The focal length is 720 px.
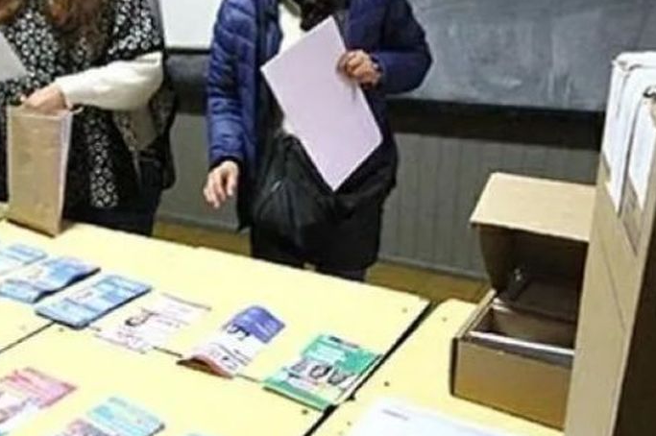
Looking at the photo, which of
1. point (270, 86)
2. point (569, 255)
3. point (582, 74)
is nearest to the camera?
point (569, 255)

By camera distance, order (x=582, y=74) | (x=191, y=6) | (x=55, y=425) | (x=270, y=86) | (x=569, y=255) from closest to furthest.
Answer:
(x=55, y=425) < (x=569, y=255) < (x=270, y=86) < (x=582, y=74) < (x=191, y=6)

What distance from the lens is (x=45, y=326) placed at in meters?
1.12

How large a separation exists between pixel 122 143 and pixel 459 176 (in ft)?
4.67

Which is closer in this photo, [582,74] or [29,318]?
[29,318]

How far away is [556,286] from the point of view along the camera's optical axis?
107cm

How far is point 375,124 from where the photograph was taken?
4.96 ft

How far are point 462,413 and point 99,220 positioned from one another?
3.40ft

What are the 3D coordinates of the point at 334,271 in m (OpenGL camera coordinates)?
(0.01, -0.12, -1.63)

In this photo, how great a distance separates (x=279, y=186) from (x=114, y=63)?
0.45 metres

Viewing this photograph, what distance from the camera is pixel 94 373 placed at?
3.27 feet

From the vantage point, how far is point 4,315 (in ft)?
3.74

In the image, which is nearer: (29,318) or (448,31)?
(29,318)

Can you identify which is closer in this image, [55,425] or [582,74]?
[55,425]

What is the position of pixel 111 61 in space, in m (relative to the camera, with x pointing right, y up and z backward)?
(-0.47, 0.34, -1.54)

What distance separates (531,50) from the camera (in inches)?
95.6

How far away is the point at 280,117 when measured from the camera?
5.00ft

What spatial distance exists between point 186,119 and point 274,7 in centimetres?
170

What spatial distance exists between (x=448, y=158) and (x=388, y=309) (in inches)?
62.3

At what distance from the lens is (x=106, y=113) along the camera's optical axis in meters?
1.58

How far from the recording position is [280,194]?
5.01 ft

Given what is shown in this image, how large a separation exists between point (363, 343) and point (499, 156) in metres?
1.66

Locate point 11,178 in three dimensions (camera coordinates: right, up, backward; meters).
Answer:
(-0.70, 0.09, -1.50)
